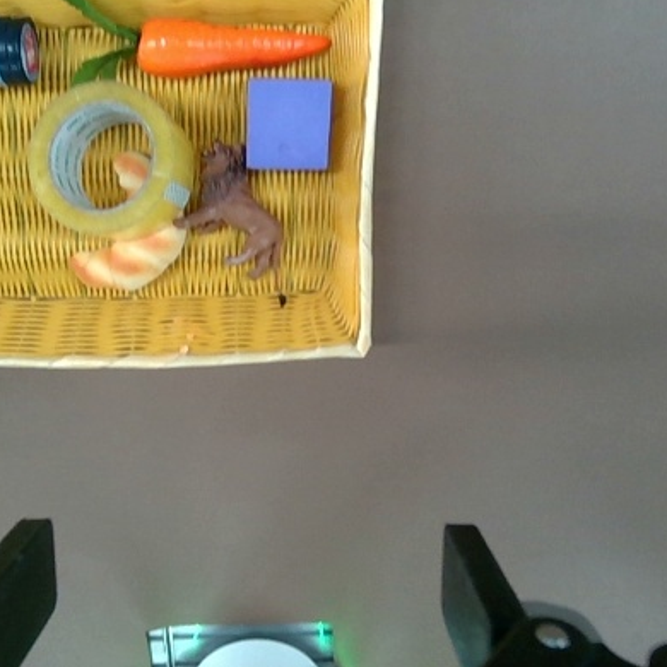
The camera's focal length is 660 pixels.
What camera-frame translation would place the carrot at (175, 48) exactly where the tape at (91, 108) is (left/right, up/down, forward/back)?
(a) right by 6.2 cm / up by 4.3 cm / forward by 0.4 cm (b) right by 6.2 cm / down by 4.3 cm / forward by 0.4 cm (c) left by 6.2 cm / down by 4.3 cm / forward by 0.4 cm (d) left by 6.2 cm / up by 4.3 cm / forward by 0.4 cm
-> (c)
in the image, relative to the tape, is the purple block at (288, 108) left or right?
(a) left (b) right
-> (b)
